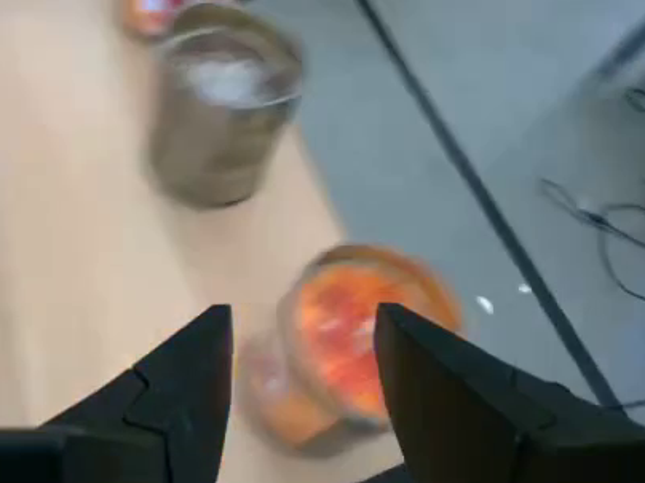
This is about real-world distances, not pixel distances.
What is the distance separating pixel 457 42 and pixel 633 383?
1466 mm

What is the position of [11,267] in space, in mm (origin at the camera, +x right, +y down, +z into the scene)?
(-162, 13, 250)

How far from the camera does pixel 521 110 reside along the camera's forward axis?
7.176ft

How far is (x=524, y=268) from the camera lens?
1.75 m

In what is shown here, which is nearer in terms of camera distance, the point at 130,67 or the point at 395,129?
the point at 130,67

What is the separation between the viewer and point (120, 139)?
309 millimetres

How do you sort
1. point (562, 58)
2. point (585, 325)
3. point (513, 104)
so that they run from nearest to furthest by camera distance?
1. point (585, 325)
2. point (513, 104)
3. point (562, 58)

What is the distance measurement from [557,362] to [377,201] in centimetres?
70.4

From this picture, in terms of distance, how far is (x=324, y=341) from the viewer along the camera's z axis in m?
0.20

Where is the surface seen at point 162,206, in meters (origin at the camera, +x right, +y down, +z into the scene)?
(-0.096, -0.021, 0.297)

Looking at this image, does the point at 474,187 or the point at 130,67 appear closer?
the point at 130,67

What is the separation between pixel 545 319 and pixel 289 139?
1.52 meters

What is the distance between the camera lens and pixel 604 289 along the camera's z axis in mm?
1824

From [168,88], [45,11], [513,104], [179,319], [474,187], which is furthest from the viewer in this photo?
[513,104]

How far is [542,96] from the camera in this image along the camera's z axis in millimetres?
2285

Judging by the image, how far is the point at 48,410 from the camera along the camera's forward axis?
22.7cm

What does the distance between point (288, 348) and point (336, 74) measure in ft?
6.13

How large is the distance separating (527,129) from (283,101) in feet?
6.84

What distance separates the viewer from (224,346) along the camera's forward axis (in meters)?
0.09

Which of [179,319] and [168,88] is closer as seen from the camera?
[168,88]

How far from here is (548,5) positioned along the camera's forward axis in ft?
8.83

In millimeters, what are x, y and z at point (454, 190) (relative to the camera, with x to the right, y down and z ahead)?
(438, -175, 1828)

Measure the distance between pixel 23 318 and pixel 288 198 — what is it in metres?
0.17
